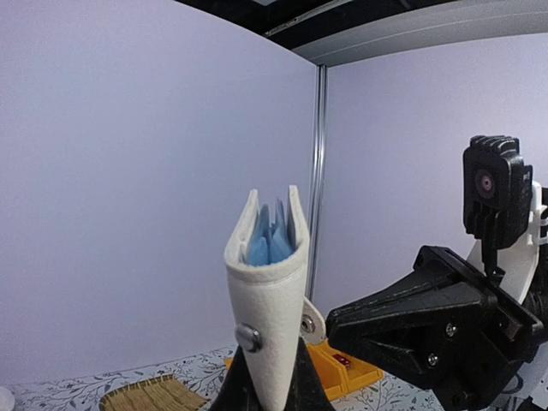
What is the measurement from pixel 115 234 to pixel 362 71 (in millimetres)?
857

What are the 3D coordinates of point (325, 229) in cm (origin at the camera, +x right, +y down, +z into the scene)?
(18.3, 9.6, 96.5)

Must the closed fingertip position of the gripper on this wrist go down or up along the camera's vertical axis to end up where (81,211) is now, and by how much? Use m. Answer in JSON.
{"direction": "up", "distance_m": 0.031}

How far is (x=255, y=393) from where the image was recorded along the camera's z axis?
0.214 ft

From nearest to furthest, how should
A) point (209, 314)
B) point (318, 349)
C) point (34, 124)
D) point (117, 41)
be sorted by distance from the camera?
1. point (34, 124)
2. point (117, 41)
3. point (318, 349)
4. point (209, 314)

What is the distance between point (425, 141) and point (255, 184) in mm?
494

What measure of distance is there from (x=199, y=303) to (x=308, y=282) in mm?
415

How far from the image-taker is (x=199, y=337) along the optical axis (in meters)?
0.738

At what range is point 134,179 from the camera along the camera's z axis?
60.3 centimetres

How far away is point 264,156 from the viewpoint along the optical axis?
2.771ft

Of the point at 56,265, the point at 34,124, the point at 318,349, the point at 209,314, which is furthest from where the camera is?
the point at 209,314

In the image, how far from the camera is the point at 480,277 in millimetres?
135

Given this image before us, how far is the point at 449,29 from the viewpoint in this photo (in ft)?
5.473

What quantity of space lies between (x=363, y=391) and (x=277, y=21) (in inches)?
111.45

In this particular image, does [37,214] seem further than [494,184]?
Yes

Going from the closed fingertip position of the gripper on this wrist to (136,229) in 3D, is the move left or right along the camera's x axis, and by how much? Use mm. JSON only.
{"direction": "left", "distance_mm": 306}

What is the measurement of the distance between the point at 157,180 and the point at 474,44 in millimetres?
894

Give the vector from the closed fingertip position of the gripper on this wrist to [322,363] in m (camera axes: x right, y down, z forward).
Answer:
(0.125, 0.348, 0.543)

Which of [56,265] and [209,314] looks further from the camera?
[209,314]

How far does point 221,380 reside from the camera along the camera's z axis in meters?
0.622

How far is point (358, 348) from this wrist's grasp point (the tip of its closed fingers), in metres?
0.058

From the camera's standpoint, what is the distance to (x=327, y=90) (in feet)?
3.170

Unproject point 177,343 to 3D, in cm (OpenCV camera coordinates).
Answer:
(-25.1, 38.2, 69.2)

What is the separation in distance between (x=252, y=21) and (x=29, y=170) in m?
2.876

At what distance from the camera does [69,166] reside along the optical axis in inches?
19.86

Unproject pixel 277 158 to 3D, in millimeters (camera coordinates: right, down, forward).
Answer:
(20, -129, 880)
